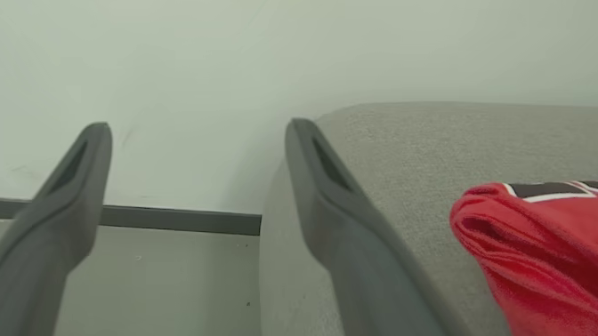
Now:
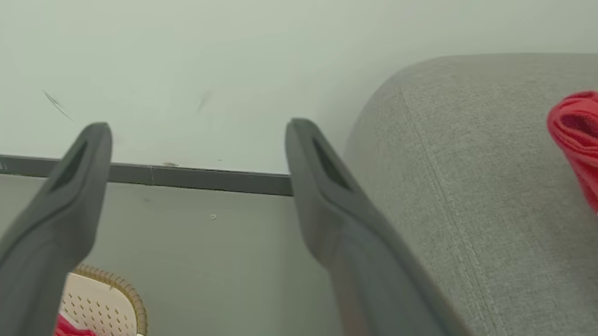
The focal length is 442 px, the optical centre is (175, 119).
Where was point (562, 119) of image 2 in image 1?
[464, 222]
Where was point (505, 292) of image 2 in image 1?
out of view
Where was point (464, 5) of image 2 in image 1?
[383, 49]
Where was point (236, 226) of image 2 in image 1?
[161, 267]
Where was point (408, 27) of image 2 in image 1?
[329, 68]
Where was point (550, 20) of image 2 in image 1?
[463, 66]
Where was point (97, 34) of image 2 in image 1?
[9, 66]
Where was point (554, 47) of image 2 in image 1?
[468, 91]
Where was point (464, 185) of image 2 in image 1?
hidden
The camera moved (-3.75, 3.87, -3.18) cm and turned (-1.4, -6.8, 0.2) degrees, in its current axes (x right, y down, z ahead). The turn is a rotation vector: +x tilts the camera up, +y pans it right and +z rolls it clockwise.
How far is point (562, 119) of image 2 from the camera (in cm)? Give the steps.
Match in image 1: (464, 222)
Lens distortion: too large to triangulate
Estimated depth ≈ 20.9 cm
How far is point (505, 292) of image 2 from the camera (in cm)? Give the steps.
Match in image 1: out of view, so can't triangulate
Estimated depth ≈ 23.0 cm
